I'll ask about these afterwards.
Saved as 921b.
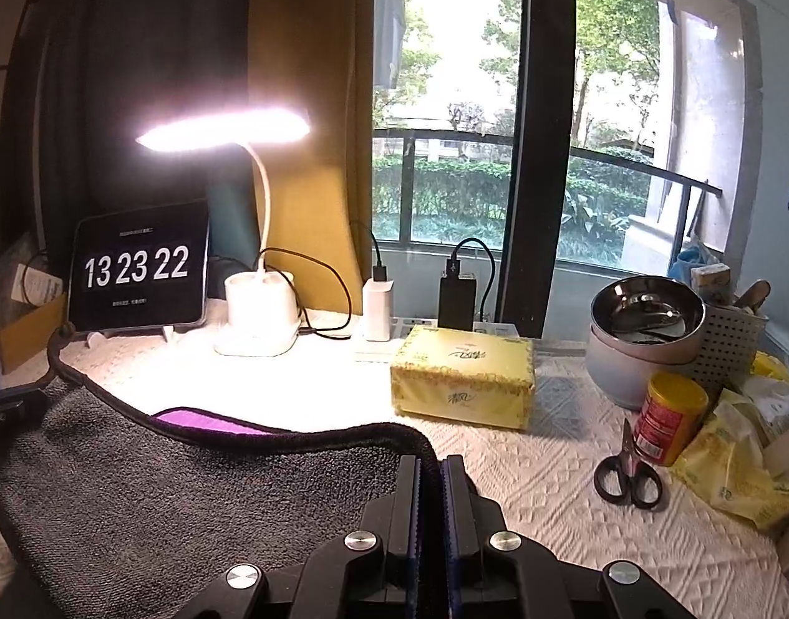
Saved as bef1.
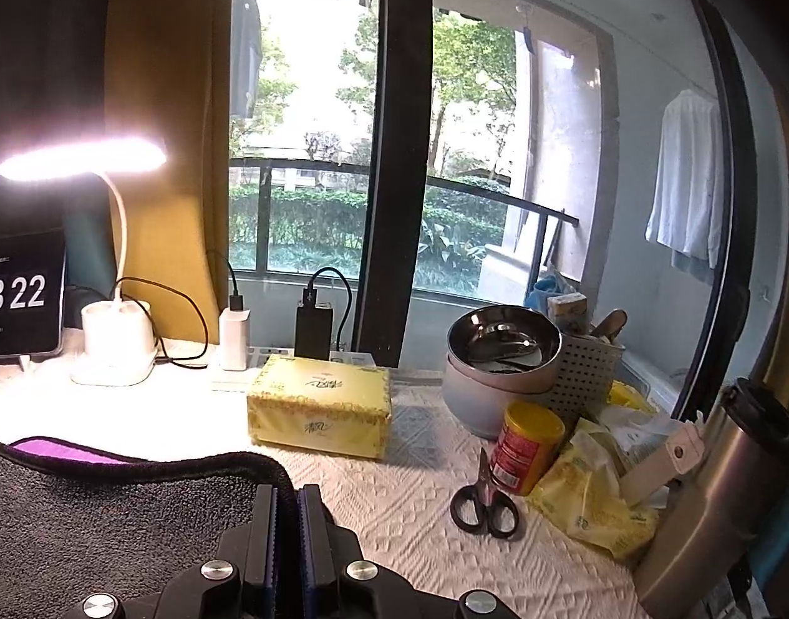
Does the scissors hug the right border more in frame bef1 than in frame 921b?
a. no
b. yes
a
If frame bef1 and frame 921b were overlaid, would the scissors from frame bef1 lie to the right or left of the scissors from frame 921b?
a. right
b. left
b
